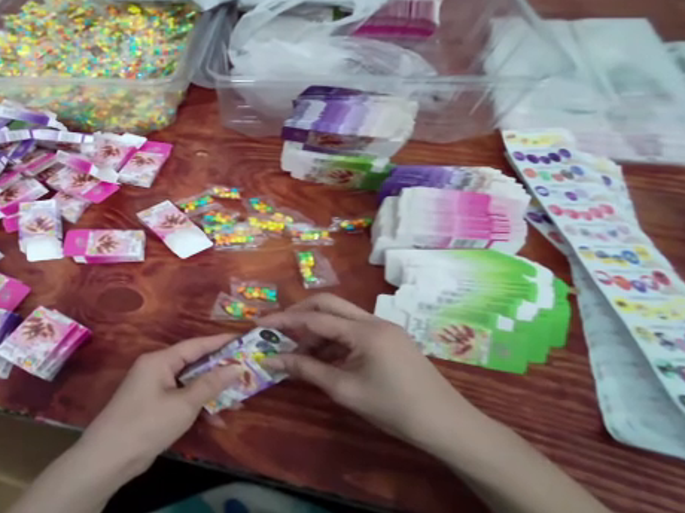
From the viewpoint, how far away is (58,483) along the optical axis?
0.262m

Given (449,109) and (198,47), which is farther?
(449,109)

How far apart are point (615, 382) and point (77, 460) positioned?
0.395 m

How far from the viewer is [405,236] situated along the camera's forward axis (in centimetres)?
47.1

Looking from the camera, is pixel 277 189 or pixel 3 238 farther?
pixel 277 189

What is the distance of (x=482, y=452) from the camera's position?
1.087 ft

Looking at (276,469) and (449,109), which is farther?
(449,109)

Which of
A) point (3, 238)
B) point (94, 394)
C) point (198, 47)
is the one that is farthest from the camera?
point (198, 47)

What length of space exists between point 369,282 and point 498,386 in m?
0.129

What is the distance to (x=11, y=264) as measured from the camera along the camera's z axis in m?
0.418

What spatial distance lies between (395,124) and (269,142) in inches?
6.78

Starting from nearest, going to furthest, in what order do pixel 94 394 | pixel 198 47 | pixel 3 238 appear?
pixel 94 394 → pixel 3 238 → pixel 198 47

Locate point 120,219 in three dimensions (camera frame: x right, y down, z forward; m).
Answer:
(-0.228, -0.048, 0.473)

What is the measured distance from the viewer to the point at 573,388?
18.74 inches

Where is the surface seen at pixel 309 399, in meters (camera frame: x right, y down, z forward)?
(-0.030, 0.145, 0.413)

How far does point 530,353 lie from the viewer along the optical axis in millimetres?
474

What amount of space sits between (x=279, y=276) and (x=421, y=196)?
0.162 meters

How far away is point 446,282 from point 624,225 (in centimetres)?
19.7

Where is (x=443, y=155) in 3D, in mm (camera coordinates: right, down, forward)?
(108, -158, 621)

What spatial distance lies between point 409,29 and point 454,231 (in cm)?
42.5

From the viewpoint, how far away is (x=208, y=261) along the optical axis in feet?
1.525

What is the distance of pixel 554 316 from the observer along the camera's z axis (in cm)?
48.1

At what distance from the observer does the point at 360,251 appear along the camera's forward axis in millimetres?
506
